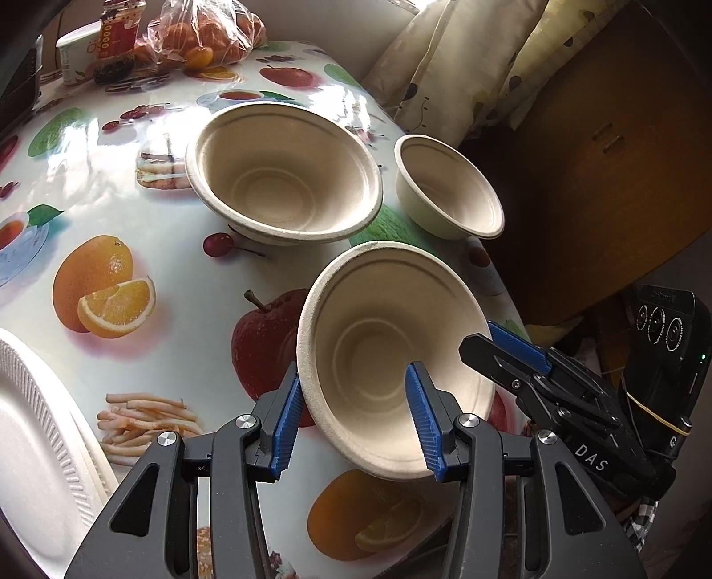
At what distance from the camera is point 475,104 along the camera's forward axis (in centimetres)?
40.1

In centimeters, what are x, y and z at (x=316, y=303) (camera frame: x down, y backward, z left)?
(0.2, -12.0, 1.7)

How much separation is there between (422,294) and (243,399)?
127 mm

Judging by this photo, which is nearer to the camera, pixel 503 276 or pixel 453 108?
pixel 453 108

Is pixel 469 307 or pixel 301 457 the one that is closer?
pixel 301 457

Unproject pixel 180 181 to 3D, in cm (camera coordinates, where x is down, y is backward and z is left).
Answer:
(-8.8, -16.1, 13.0)

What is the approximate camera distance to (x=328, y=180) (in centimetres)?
20.1

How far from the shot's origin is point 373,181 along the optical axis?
17.9cm

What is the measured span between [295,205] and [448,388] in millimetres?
170

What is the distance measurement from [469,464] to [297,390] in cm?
6.8

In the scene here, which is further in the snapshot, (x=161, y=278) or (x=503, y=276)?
(x=503, y=276)

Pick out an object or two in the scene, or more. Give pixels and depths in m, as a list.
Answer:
- table (177, 285): 0.137 m

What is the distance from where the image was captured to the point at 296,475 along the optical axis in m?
0.126

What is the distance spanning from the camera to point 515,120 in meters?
0.654

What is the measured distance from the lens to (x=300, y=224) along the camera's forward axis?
7.58 inches

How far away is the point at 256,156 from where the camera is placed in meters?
0.180

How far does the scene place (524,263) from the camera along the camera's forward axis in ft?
2.582

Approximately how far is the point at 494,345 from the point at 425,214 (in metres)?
0.128
